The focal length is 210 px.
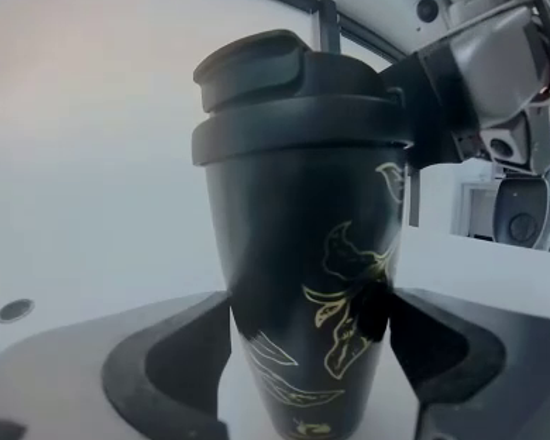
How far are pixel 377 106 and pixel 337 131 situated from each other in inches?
0.69

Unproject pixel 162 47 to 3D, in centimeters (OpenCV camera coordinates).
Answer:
(-42.6, -58.6, 57.6)

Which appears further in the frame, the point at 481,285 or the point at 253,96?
the point at 481,285

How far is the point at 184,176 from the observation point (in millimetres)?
718

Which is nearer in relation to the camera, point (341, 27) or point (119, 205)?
point (119, 205)

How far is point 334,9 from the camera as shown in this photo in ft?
2.479

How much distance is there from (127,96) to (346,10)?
46.93 inches

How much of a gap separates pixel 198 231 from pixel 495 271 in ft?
2.753

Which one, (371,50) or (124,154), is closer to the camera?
(124,154)

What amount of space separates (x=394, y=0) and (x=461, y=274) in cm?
134.8

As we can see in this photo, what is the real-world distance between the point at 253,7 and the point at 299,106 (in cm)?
108.2

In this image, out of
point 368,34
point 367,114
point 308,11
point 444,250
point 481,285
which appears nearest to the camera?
point 367,114

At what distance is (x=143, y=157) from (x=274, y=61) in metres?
0.746

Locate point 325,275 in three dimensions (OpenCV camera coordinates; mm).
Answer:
(18, 21, 76)

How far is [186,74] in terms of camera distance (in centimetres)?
64.0

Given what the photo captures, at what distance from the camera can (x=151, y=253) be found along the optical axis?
715mm

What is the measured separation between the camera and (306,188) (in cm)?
6.6

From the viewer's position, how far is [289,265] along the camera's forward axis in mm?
77

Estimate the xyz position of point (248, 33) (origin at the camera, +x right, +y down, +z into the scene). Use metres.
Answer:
(-0.141, -0.772, 0.693)

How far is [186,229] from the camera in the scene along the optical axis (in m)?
0.758

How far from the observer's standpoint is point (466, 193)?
155.2cm

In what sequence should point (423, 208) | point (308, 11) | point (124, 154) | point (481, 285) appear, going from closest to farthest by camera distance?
point (481, 285) → point (124, 154) → point (308, 11) → point (423, 208)

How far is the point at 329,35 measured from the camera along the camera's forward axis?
2.585 ft
